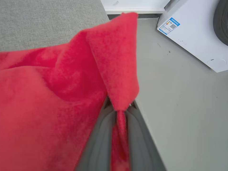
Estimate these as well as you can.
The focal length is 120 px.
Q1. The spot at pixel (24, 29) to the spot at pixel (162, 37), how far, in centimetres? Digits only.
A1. 70.4

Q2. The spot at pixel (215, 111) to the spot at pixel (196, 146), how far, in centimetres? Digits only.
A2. 26.6

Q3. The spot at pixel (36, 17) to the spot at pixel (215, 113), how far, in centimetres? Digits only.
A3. 88.1

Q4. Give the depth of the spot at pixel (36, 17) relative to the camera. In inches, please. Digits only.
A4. 6.4

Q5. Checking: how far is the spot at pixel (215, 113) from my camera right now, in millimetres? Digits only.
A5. 637

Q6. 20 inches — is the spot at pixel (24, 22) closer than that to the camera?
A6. yep

